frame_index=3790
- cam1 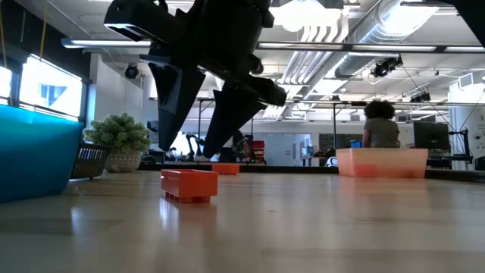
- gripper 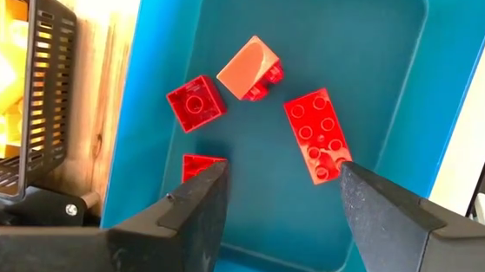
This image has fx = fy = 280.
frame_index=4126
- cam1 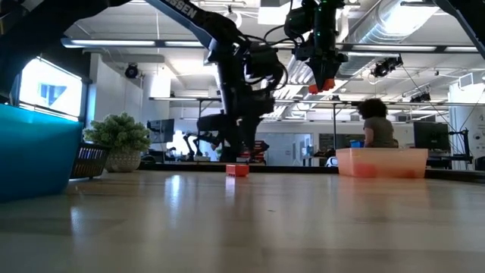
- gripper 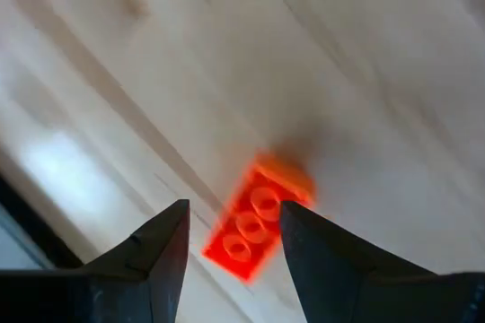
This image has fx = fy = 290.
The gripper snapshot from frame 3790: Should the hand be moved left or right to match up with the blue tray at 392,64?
Right.

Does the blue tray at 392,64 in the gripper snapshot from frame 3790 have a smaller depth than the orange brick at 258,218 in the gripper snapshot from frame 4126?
Nope.

